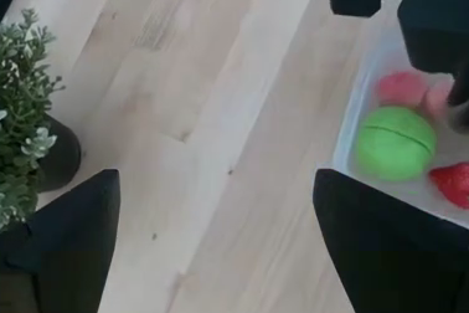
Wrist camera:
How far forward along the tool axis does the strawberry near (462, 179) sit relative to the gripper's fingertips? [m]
about 0.13 m

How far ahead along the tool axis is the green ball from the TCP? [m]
about 0.15 m

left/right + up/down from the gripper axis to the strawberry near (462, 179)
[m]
right 0.17 m, down 0.07 m

